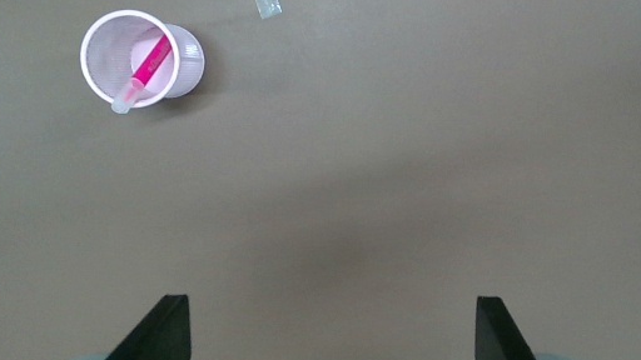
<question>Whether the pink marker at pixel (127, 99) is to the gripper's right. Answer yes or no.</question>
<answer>no</answer>
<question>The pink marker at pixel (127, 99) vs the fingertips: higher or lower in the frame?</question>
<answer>higher</answer>
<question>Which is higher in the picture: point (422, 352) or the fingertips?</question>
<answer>the fingertips</answer>
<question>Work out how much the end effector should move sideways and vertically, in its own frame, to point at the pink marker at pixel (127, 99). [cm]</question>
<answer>20.9 cm left; 6.0 cm up</answer>
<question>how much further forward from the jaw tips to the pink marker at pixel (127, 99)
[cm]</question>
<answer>approx. 28.5 cm</answer>
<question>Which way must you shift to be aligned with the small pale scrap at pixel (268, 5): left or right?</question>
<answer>left</answer>
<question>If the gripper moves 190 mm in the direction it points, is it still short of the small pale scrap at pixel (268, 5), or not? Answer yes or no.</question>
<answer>yes</answer>
